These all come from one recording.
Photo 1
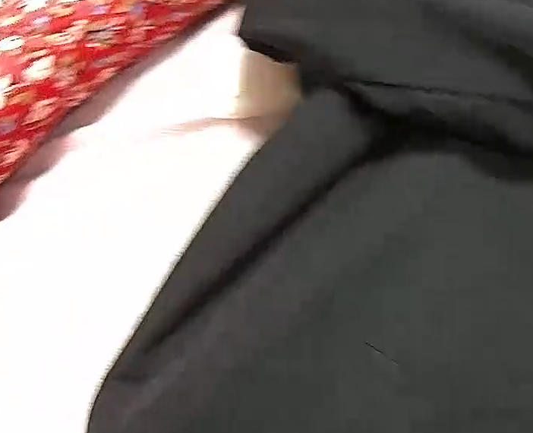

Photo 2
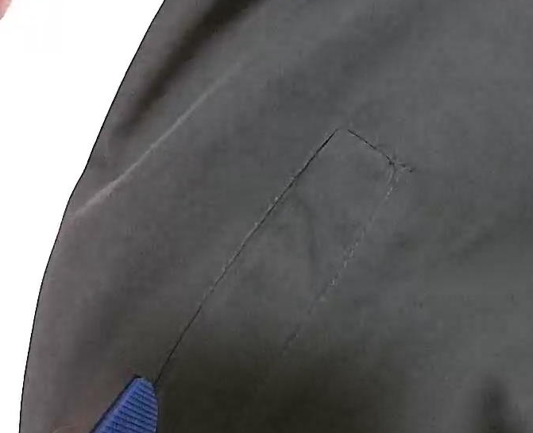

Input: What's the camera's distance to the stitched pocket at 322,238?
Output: 18.4 cm
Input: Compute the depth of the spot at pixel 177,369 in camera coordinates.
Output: 18.5 cm
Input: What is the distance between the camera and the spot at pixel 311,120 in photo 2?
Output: 19.1 cm
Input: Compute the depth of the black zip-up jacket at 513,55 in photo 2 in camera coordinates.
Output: 17.5 cm
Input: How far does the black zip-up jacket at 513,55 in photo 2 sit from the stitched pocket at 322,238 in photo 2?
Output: 11.0 cm
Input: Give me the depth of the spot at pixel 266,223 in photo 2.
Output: 18.9 cm
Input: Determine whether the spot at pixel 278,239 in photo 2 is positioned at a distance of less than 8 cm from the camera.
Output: no
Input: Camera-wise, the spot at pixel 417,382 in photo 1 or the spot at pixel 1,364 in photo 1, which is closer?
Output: the spot at pixel 417,382 in photo 1
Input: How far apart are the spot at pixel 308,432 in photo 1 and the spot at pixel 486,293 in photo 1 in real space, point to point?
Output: 8.7 cm
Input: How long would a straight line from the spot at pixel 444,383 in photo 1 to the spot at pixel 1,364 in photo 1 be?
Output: 19.8 cm
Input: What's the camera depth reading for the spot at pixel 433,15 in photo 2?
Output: 18.4 cm
